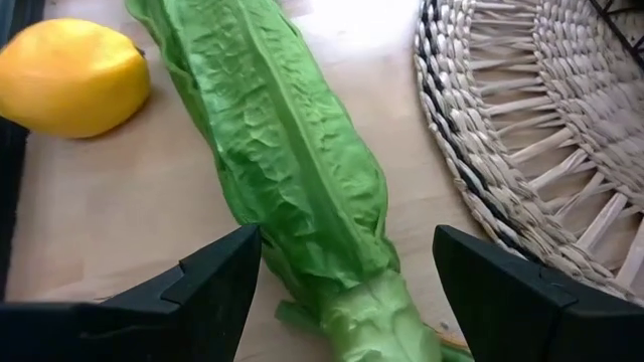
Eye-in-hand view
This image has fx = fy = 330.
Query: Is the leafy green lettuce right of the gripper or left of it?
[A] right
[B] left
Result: B
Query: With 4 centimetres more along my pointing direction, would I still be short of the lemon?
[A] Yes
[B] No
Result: A
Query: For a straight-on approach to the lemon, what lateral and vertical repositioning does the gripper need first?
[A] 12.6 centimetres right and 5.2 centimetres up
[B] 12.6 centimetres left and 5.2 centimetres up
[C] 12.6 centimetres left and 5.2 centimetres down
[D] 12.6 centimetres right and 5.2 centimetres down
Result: B
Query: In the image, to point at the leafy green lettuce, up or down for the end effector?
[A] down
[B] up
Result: B
